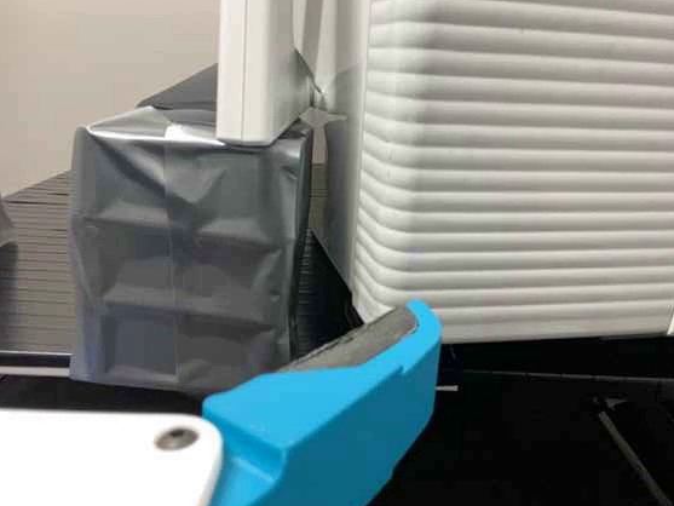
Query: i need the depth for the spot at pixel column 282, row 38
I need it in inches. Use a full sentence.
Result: The camera is separated from the spot at pixel column 282, row 38 by 7.6 inches.
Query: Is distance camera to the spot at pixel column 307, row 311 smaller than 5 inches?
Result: No
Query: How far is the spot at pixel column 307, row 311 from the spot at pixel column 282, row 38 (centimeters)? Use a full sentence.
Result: The direct distance between the spot at pixel column 307, row 311 and the spot at pixel column 282, row 38 works out to 14.8 centimeters.
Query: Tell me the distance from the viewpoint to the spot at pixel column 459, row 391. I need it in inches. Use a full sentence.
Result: The spot at pixel column 459, row 391 has a depth from the camera of 10.6 inches.
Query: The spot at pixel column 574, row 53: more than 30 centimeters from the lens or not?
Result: No
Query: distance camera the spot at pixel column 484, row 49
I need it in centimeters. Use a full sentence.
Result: Seen from the camera, the spot at pixel column 484, row 49 lies at a depth of 16.7 centimeters.
